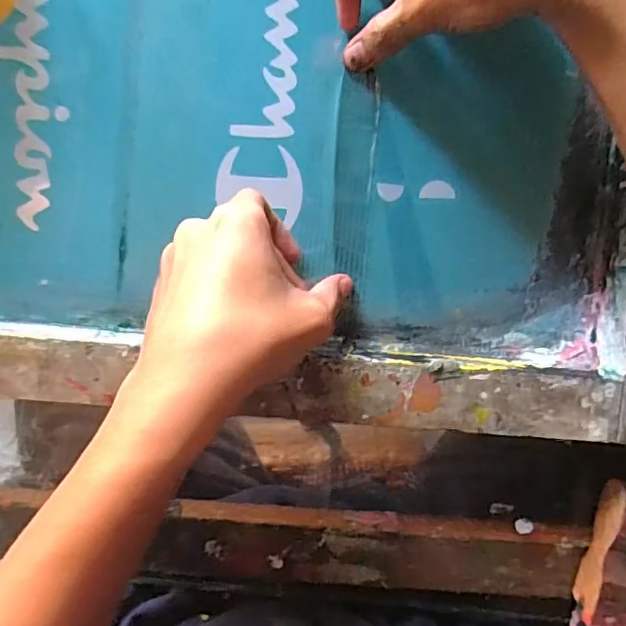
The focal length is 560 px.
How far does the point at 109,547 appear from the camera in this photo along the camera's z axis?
0.753 ft

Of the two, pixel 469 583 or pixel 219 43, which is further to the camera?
pixel 469 583

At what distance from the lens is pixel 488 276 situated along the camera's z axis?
1.098 ft

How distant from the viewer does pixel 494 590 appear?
1.190 feet

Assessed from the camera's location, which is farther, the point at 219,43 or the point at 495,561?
the point at 495,561

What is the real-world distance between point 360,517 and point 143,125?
28.4 cm

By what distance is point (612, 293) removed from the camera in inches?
12.56

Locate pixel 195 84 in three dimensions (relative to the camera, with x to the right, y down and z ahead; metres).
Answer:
(-0.068, -0.133, 0.326)

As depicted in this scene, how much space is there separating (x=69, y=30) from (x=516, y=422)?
1.104 feet

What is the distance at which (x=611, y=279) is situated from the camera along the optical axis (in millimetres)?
320

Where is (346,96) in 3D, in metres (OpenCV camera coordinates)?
(0.020, -0.126, 0.327)

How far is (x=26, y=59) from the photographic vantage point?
32.6 centimetres

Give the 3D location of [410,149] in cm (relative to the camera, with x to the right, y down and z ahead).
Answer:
(5.7, -9.6, 33.0)

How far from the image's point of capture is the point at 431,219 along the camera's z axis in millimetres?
334

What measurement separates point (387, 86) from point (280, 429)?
342 millimetres

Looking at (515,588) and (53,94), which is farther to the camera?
(515,588)

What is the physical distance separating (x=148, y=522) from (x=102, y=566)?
0.024 metres

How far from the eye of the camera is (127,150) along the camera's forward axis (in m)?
0.329

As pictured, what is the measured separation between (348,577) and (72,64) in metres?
0.355

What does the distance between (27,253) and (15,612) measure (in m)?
0.197

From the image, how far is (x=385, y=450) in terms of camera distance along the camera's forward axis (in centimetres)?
51.4
